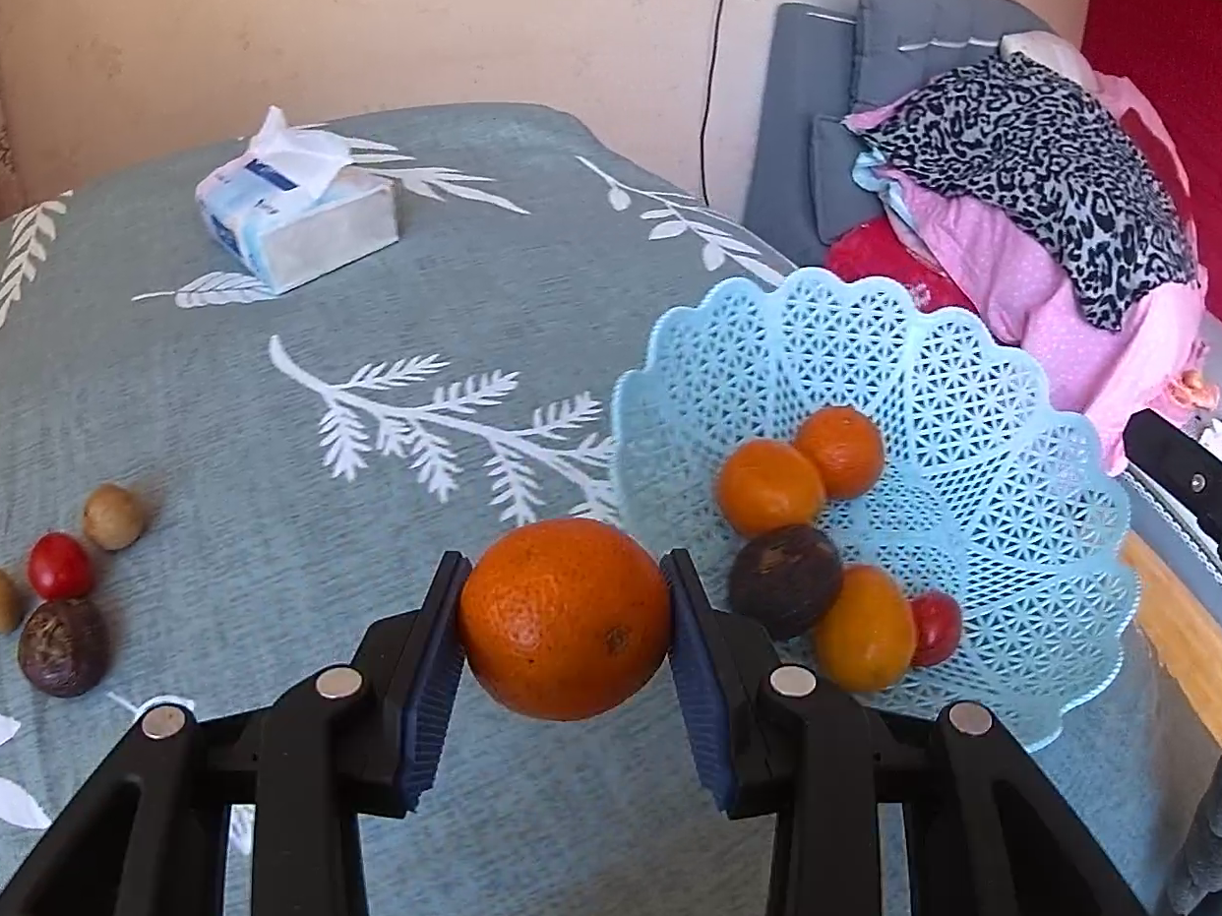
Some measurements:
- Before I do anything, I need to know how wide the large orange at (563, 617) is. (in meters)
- Approximately 0.037 m.
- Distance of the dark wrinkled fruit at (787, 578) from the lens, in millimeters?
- 171 mm.
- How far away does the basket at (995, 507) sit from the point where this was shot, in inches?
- 8.6 in from the camera.
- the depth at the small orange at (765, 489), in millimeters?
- Depth: 202 mm.
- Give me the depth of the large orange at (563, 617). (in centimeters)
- It's about 9.4 cm away.
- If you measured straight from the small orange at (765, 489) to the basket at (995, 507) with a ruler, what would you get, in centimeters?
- Best guess: 12.3 cm.
